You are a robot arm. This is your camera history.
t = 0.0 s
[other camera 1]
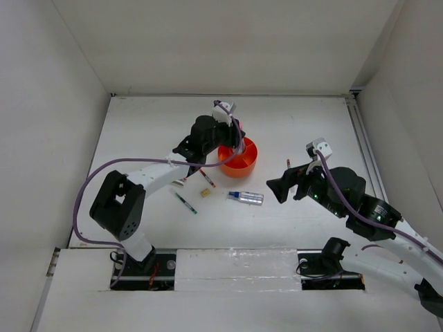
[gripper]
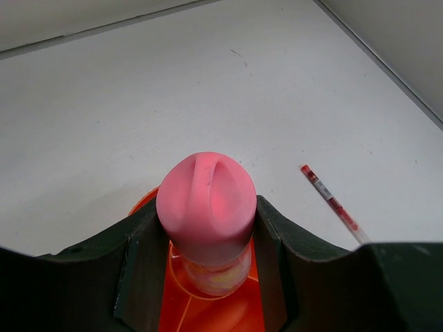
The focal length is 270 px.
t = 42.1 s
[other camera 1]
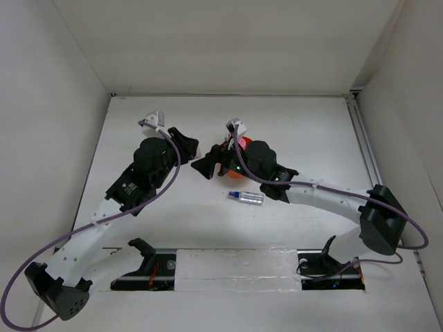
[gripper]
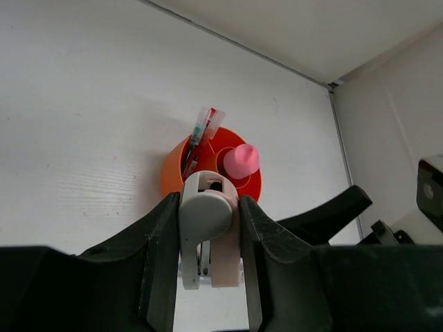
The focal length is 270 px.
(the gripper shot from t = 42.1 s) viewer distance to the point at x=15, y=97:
35.5 cm
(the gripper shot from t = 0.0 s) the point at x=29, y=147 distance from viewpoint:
31.8 cm
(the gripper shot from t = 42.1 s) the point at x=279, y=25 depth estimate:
63.5 cm
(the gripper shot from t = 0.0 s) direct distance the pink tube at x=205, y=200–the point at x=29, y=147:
30.6 cm
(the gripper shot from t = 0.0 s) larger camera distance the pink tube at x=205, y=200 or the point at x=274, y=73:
the point at x=274, y=73
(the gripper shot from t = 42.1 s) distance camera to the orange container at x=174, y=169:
37.8 cm
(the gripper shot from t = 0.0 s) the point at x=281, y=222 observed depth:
10.1 cm
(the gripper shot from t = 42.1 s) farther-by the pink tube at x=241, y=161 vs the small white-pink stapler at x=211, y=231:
22.1 cm
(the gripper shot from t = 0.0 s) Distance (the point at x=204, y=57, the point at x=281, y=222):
39.6 cm
